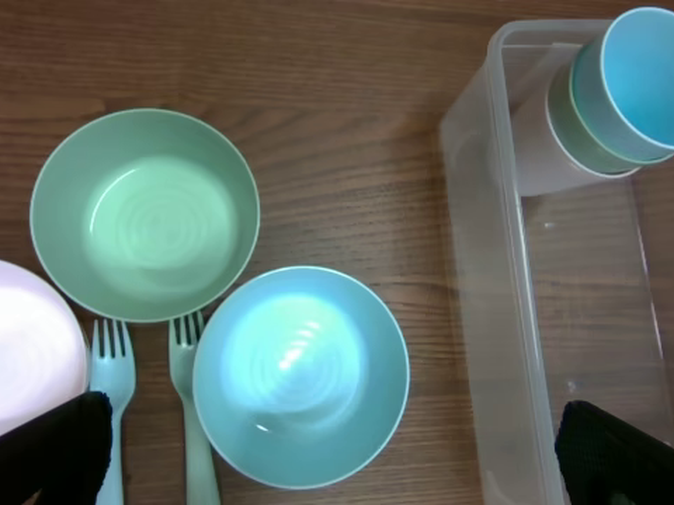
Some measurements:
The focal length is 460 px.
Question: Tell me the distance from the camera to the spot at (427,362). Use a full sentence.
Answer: Measured from the camera, the spot at (427,362) is 31.2 centimeters away.

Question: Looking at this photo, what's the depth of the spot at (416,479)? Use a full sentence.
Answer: The camera is separated from the spot at (416,479) by 29.8 centimeters.

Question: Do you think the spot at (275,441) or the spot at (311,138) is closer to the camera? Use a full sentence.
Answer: In the comparison between the spot at (275,441) and the spot at (311,138), the closer to the camera is the spot at (275,441).

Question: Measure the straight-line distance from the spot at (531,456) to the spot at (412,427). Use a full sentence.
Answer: A straight line from the spot at (531,456) to the spot at (412,427) would be 8.9 centimeters long.

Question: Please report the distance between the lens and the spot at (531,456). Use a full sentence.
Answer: Relative to the camera, the spot at (531,456) sits at a depth of 22.9 centimeters.

